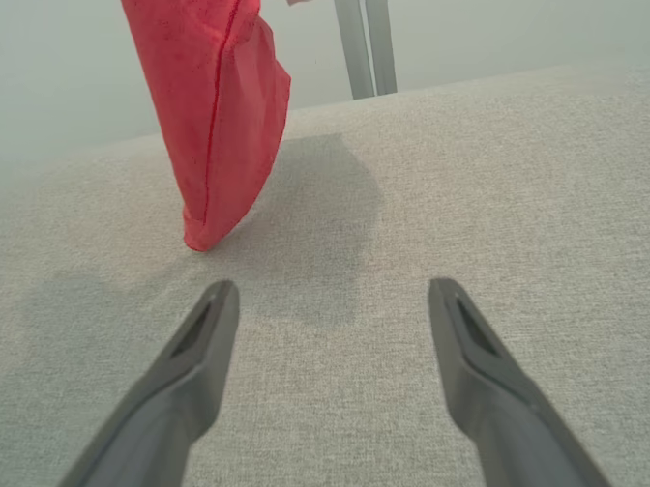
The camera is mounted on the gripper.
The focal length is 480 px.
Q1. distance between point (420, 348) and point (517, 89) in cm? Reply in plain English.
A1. Point (420, 348) and point (517, 89) sit about 30.0cm from each other.

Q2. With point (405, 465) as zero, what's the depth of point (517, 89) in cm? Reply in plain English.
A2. The depth of point (517, 89) exceeds that of point (405, 465) by 23.2cm.

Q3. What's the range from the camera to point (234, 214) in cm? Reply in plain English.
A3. The image puts point (234, 214) at a depth of 30.2cm.

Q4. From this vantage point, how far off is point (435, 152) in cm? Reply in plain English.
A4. The range from the camera to point (435, 152) is 36.3cm.

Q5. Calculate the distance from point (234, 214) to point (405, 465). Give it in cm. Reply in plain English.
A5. Straight-line distance, point (234, 214) to point (405, 465): 17.7cm.

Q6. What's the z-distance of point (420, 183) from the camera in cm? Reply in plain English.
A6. From the viewpoint of this photo, point (420, 183) is 33.2cm away.

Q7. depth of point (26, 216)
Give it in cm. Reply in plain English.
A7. Seen from the camera, point (26, 216) lies at a depth of 42.9cm.

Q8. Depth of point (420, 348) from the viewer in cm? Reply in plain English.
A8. Looking through the camera, point (420, 348) is about 23.4cm away.

